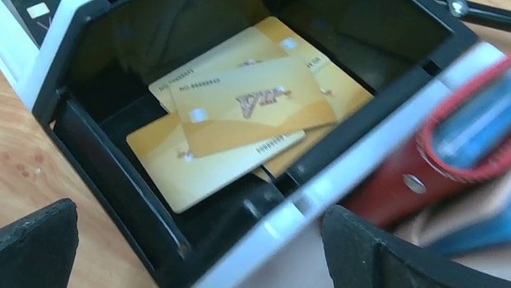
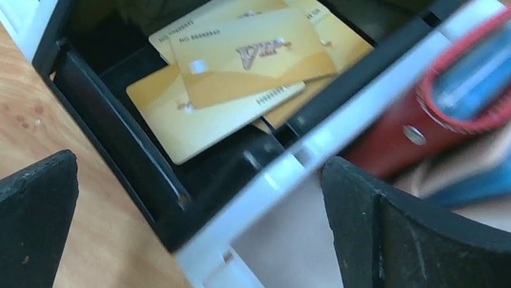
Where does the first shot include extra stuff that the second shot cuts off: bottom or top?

top

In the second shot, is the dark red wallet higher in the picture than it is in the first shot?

yes

